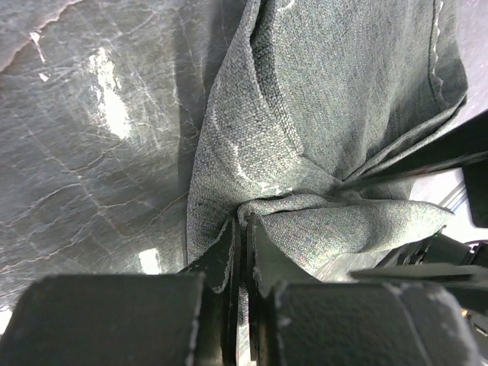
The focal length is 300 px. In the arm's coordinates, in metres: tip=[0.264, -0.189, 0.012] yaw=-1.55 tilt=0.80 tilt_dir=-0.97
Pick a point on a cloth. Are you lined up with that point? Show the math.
Cloth: at (329, 89)
Spot straight below the gripper: (235, 215)
Offset right in the image ≈ 0.068 m
Offset up in the image ≈ 0.056 m
Image right, in the arm's axes = (cos(yaw), sin(yaw)) = (cos(-1.55), sin(-1.55)) = (0.021, -1.000)
Image up, in the arm's axes = (-sin(yaw), cos(yaw)) = (1.000, 0.021)
Move = offset right · image right + offset up · image up = 0.068 · (0.021, -1.000) + 0.056 · (1.000, 0.021) = (0.057, -0.067) m
Target = tip + move = (0.264, -0.189) + (0.057, -0.067) = (0.321, -0.256) m
Length of the move = √(0.057² + (-0.067)²) = 0.088 m
Lined up (within 0.02 m)? 0.088 ≥ 0.02, so no
